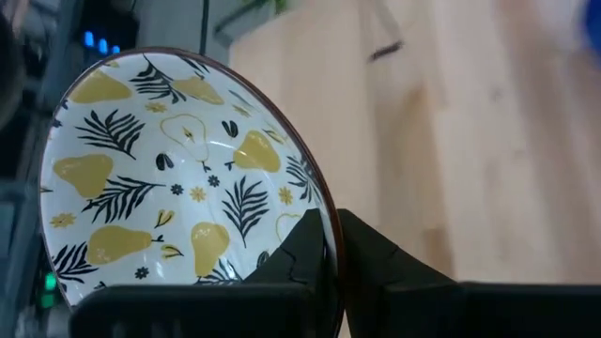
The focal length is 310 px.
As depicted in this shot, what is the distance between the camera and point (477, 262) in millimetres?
336

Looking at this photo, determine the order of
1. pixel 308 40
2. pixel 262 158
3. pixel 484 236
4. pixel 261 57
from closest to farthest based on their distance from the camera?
1. pixel 262 158
2. pixel 484 236
3. pixel 308 40
4. pixel 261 57

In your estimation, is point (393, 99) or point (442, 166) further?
point (393, 99)

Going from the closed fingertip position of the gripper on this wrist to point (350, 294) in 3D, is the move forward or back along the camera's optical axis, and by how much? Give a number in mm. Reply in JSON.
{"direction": "back", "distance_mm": 27}

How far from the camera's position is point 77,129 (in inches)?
5.43

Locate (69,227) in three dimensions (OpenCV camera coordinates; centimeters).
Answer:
(-11.0, 2.7, 14.2)

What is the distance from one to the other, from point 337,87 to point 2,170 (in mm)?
2567

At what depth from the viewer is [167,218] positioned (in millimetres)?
153

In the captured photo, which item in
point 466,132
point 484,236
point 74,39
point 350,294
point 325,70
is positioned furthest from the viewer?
point 74,39

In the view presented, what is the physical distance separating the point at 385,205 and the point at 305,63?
0.303m

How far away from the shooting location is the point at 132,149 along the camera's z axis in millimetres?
146

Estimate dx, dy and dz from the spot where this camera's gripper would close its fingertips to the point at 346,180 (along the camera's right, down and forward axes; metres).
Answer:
(0.056, -0.006, 0.343)

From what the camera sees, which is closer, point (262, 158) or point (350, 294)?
point (350, 294)

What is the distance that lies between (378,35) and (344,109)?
0.128 metres

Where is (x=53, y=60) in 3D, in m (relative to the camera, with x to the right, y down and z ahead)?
(-1.739, -0.777, 2.102)

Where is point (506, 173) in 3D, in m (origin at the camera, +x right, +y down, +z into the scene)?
(0.229, 0.002, 0.339)

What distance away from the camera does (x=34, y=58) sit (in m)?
2.111

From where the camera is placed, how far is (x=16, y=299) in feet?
6.391

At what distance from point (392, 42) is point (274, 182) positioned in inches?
16.31

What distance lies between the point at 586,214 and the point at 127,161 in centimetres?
39.3

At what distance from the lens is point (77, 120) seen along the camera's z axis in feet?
0.447

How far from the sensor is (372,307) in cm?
6.6

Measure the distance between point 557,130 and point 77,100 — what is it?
0.416 m

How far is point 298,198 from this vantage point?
12.3 cm

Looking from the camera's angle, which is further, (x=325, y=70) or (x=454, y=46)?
(x=325, y=70)

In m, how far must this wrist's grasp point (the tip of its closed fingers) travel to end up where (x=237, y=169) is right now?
0.054

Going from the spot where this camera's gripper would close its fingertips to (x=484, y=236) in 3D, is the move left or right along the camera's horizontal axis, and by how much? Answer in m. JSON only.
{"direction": "right", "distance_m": 0.193}
